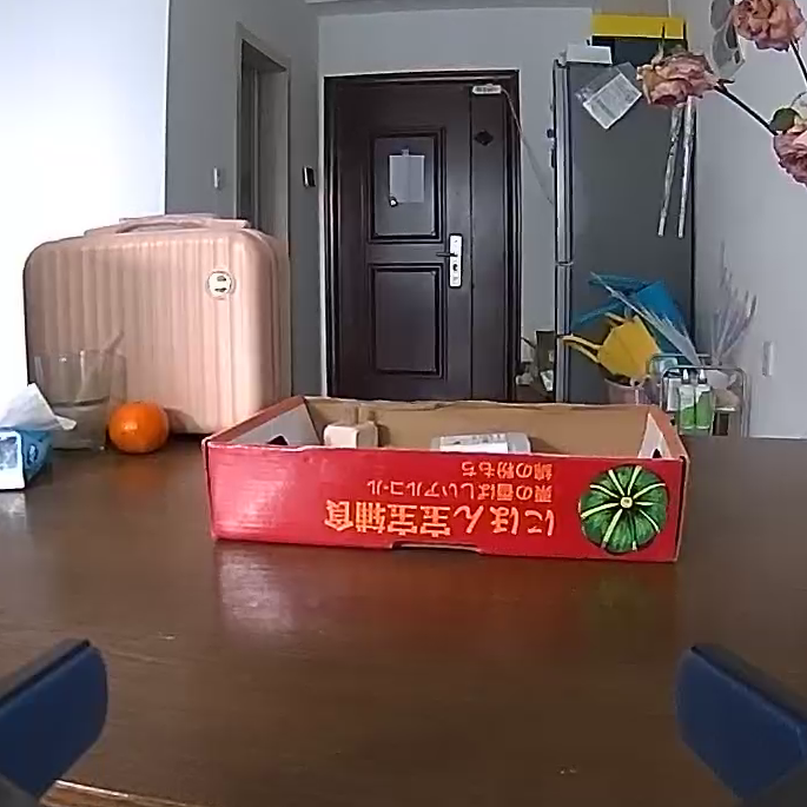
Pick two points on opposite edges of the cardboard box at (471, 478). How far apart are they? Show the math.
Actual size ≈ 31.9 cm
Opposite edges: (208, 471), (685, 485)
Size in pixels = sqrt((685 - 208)^2 + (485 - 471)^2) = 477 px
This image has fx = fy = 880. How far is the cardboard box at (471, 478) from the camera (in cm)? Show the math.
Depth = focal length * actual size / size in pixels = 880 * 31.9 / 477 = 58.9 cm
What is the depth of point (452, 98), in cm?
494.4
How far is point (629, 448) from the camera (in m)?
0.758
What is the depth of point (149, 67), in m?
2.984
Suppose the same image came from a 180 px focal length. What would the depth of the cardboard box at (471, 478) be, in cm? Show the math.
Depth = focal length * actual size / size in pixels = 180 * 31.9 / 477 = 12.0 cm
